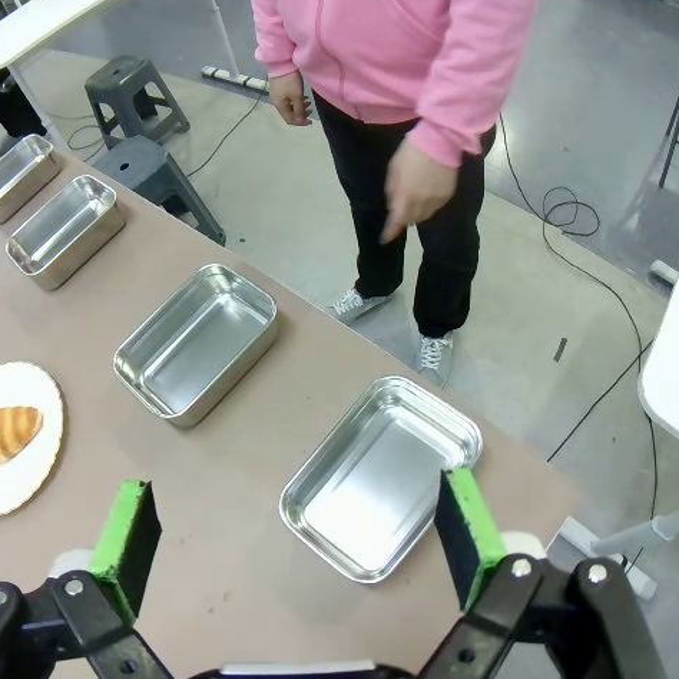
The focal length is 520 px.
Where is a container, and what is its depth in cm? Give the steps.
Position in the image: (360, 500)
Opposite edges: (318, 554), (443, 403)
Span in the image = sqrt((443 - 318)**2 + (554 - 403)**2) = 196 px
Real span ~ 19.0 cm
Depth = focal length * real span / span in the image = 520 * 19.0 / 196 = 50.4 cm
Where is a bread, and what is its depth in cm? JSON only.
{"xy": [0, 434], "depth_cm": 59.5}
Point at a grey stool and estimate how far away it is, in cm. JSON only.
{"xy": [141, 164], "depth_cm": 159.1}
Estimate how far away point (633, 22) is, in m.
2.092
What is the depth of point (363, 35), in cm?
64.0
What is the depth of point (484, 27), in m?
0.490
